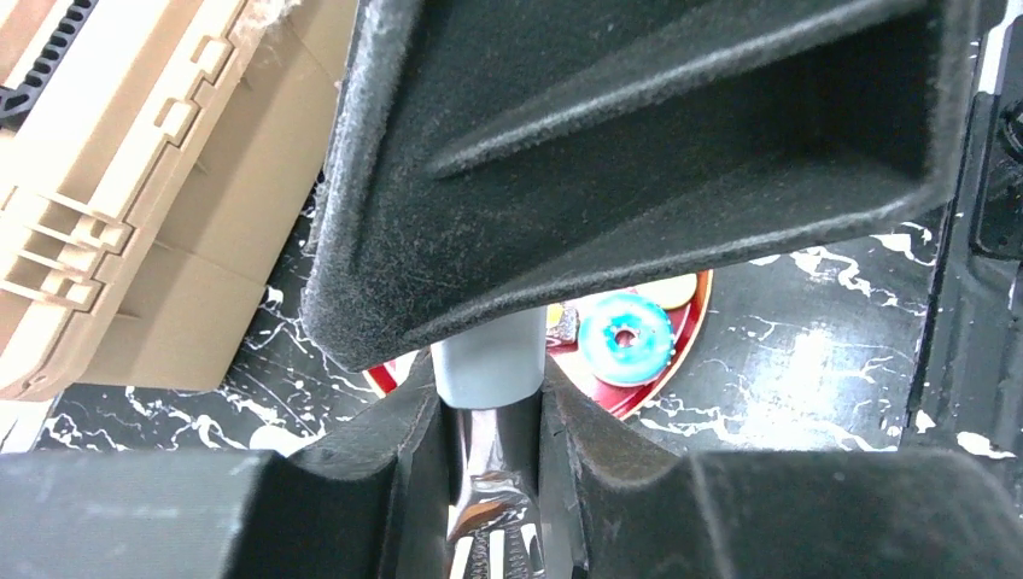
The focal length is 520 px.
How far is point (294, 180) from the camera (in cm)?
47.9
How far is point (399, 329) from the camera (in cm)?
7.4
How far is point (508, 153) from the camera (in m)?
0.06
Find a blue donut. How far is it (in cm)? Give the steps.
Position in the image: (630, 364)
Endpoints: (593, 307), (659, 372)
Apparent size = sqrt((659 - 593)^2 + (372 - 307)^2) = 93 px
Actual size ≈ 6.5 cm
Distance = focal length * actual size / apparent size = 520 * 6.5 / 93 = 36.3 cm
